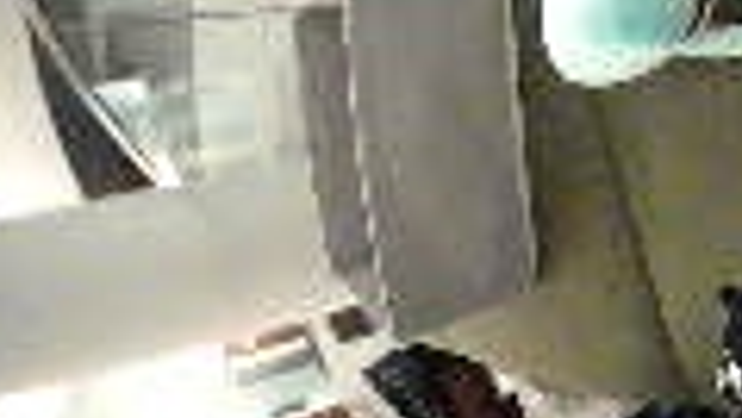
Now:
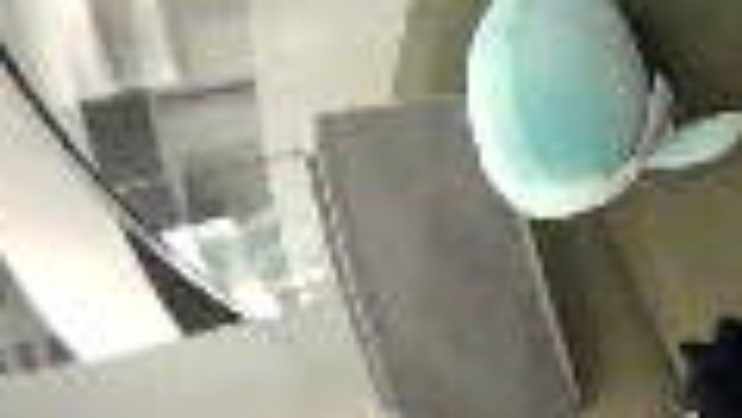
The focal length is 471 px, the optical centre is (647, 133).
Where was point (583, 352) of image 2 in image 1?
[547, 219]
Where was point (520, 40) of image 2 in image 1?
out of view
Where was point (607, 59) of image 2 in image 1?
out of view
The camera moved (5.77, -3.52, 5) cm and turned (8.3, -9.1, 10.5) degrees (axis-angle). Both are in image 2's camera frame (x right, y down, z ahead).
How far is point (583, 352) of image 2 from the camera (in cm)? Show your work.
Same point in image 1: (547, 219)
Lens distortion: too large to triangulate
Depth ~ 41.5 cm
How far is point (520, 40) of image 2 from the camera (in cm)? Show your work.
Same point in image 1: out of view, so can't triangulate
Depth ~ 19.0 cm
